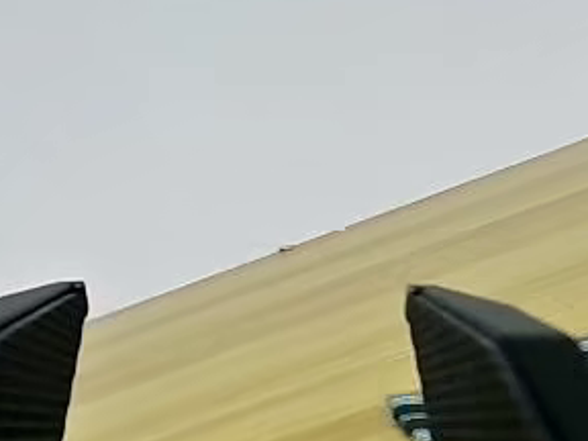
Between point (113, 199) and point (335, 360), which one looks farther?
point (113, 199)

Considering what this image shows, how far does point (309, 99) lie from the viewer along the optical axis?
2.369 feet

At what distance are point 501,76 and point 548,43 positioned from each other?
0.189 ft

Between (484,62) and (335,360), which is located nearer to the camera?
(335,360)

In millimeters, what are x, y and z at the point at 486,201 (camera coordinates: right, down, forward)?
(194, -19, 658)

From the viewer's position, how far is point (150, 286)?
0.738 m

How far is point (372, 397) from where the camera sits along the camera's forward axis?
375 mm

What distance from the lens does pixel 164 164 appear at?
71.9 centimetres

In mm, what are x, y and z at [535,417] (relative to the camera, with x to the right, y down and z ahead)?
(24, 19, 64)

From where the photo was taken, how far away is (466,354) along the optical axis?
7.9 cm

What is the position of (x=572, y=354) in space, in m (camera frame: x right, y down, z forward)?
(0.030, 0.015, 0.071)

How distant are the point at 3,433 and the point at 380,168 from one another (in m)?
0.694

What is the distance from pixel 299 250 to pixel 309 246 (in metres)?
0.013

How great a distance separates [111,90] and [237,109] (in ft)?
0.484

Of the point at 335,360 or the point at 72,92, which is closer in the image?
the point at 335,360

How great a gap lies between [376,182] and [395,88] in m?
0.109

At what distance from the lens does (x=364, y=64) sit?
2.365 ft

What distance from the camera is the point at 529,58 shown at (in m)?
0.729

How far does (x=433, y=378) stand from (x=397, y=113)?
66.5 centimetres

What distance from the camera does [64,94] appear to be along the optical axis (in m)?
0.690

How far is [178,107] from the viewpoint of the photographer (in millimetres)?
708
